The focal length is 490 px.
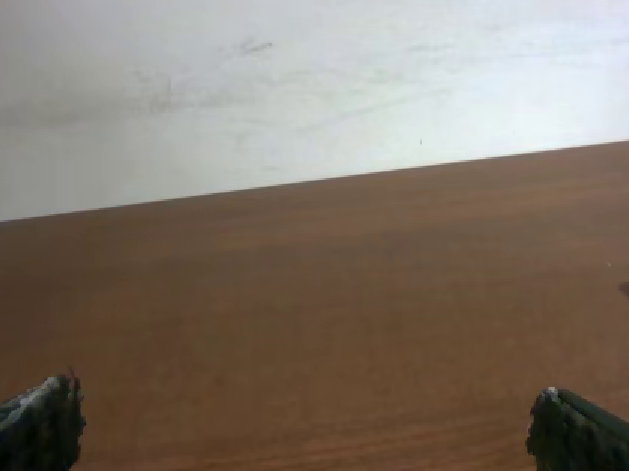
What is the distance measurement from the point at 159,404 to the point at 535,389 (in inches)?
9.62

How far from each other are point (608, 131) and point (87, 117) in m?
0.64

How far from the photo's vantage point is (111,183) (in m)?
0.61

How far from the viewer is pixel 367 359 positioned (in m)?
0.34

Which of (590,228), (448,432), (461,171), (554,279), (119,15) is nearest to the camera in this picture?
(448,432)

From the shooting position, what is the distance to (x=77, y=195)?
0.62 metres

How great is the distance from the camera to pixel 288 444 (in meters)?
0.29

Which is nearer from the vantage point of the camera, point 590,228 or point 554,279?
point 554,279

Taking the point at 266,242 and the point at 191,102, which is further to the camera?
the point at 191,102

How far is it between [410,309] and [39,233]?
46.7 cm

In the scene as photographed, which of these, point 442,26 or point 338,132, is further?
point 338,132

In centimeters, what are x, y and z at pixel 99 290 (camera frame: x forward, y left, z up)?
(46.4, 20.5, -5.2)

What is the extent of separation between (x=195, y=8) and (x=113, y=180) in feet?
0.77

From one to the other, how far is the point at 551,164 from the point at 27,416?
0.61 meters

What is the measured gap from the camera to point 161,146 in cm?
59.5

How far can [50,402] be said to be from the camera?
0.09 m

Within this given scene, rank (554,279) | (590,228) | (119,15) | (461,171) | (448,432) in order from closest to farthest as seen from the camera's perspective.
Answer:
(448,432)
(554,279)
(590,228)
(119,15)
(461,171)

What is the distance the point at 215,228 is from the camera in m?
0.55

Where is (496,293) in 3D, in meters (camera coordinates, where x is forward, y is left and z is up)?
(0.388, -0.145, -0.046)

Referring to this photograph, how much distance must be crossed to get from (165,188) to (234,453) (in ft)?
1.34

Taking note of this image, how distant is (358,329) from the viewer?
370 mm

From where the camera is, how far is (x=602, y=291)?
14.59 inches

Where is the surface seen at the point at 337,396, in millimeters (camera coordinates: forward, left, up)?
(315, -15, -105)
